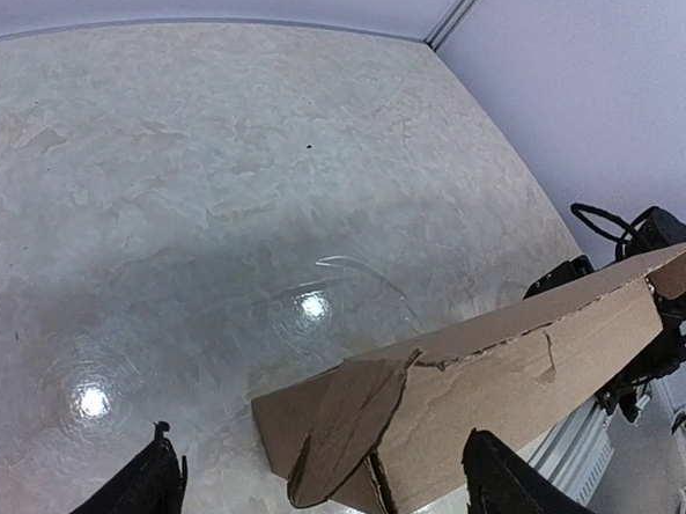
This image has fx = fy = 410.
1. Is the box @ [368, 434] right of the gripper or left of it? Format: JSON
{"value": "right"}
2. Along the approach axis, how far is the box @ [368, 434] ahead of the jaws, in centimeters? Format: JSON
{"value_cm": 2.2}
